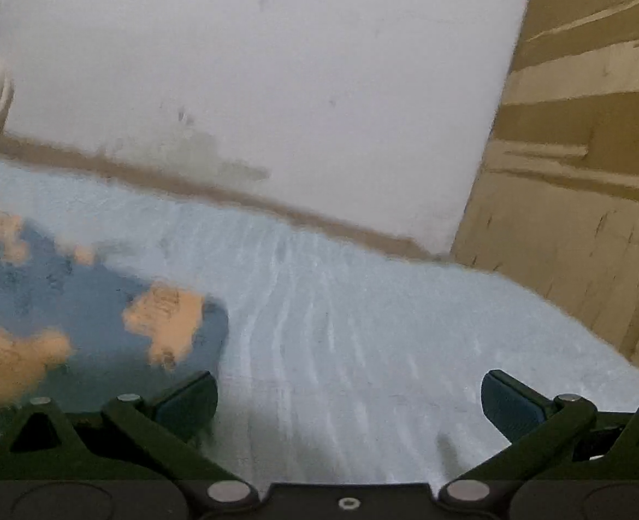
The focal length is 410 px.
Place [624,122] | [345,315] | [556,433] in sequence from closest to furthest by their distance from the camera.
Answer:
[556,433] → [345,315] → [624,122]

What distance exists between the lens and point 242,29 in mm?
1337

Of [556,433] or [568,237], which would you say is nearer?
[556,433]

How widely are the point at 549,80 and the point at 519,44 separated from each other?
1.261 ft

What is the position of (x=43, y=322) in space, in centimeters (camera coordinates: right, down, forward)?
(-12.8, 2.7, 15.6)

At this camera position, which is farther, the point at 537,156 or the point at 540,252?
the point at 537,156

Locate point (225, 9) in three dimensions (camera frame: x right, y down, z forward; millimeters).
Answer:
(-371, -950, 1312)

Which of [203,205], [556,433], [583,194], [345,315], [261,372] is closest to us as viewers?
[556,433]

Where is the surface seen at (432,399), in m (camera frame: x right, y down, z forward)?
(0.064, 0.079, 0.216)

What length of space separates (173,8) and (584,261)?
5.299 ft

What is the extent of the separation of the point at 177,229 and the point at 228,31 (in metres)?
1.211

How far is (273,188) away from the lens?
1.482 m

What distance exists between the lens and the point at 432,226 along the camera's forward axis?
1.550 m

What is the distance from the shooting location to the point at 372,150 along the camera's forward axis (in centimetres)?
147.2

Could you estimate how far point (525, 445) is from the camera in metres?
0.066

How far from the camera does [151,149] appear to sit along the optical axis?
55.81 inches

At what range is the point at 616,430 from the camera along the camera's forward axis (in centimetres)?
7.1

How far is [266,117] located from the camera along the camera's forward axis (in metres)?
1.422

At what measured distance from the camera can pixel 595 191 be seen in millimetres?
814

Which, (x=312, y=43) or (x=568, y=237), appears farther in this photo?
(x=312, y=43)

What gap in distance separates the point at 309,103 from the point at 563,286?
105.6 cm

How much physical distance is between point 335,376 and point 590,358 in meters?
0.369

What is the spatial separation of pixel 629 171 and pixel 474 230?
2.349ft
